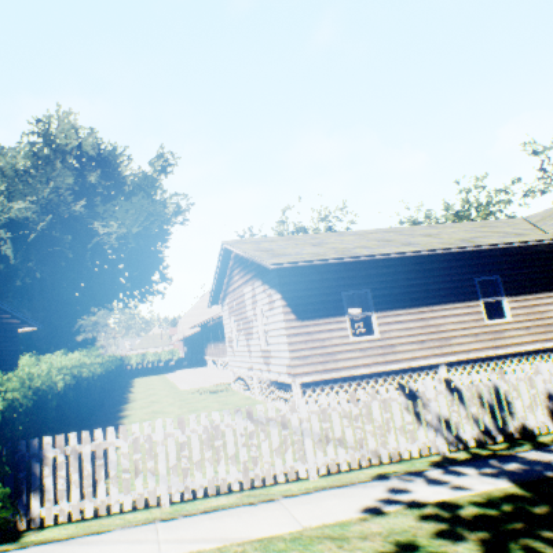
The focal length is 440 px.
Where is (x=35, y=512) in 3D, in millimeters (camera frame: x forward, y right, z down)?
(6580, -3681, 3557)

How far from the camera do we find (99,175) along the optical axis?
142 ft

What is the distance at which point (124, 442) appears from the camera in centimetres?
711

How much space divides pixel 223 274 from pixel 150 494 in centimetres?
1531

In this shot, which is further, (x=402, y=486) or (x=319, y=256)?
(x=319, y=256)

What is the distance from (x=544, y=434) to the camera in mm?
9607

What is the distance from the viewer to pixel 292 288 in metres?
14.6

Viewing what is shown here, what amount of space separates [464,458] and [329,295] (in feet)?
24.1

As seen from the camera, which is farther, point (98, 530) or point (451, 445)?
point (451, 445)

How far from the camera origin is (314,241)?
59.0 feet

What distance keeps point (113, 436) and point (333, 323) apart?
29.3 feet

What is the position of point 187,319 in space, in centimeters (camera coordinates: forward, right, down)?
(7295, -1512, 706)

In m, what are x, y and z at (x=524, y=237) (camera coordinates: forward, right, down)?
(16.74, 8.51, -1.48)

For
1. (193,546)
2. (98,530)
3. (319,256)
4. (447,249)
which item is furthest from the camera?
(447,249)

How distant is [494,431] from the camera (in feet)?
29.9

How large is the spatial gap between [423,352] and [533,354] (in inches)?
165

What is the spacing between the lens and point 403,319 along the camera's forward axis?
15539 millimetres

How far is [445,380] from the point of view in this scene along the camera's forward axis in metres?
9.00

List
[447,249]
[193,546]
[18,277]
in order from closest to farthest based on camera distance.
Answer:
1. [193,546]
2. [447,249]
3. [18,277]

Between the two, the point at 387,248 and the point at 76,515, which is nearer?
the point at 76,515

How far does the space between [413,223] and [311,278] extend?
61402 millimetres

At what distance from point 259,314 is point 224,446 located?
6865 millimetres

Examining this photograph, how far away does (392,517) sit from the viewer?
5944mm
